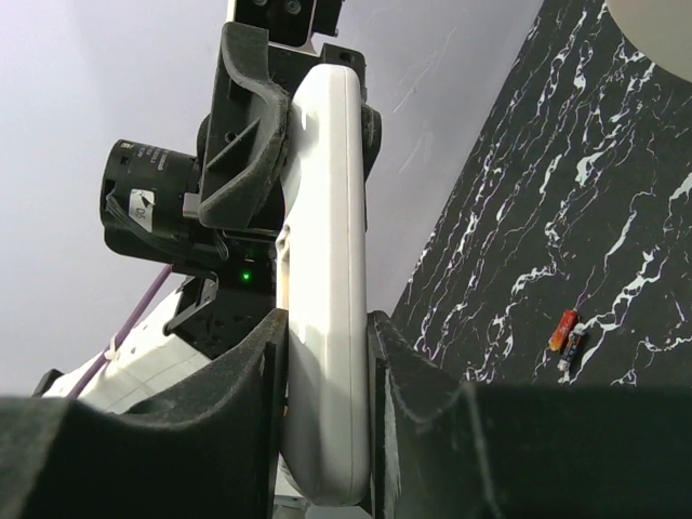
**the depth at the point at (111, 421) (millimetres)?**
40 millimetres

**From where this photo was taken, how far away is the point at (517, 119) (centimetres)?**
67.9 centimetres

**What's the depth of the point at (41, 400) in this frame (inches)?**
1.3 inches

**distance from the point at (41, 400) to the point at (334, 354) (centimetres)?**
8.9 centimetres

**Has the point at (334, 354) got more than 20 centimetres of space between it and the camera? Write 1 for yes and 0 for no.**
0

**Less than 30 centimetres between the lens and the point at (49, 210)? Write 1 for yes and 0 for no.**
0

